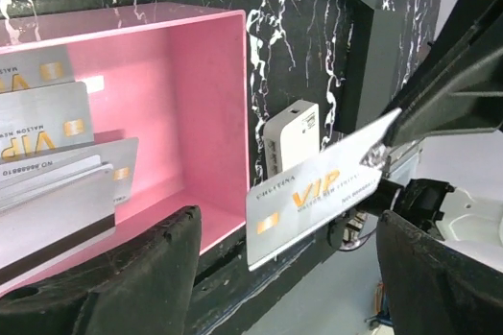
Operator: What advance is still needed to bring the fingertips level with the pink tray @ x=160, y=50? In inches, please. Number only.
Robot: 6.2
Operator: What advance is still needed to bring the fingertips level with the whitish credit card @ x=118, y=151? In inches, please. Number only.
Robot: 3.7
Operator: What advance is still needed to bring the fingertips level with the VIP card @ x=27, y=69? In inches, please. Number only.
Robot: 3.6
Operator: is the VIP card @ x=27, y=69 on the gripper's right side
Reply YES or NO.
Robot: NO
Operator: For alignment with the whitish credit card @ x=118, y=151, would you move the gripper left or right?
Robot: left
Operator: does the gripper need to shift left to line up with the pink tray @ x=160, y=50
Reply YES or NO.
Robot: YES
